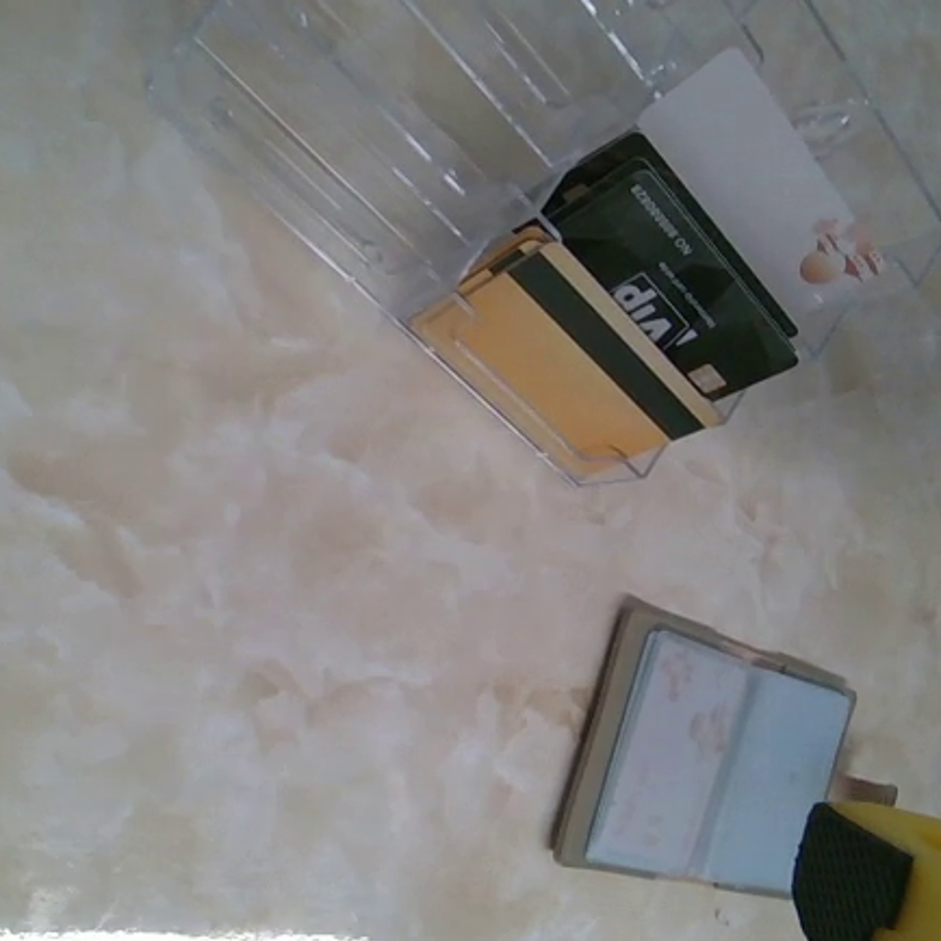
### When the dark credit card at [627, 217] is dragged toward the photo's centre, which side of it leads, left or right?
left

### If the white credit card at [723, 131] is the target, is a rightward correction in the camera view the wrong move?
no

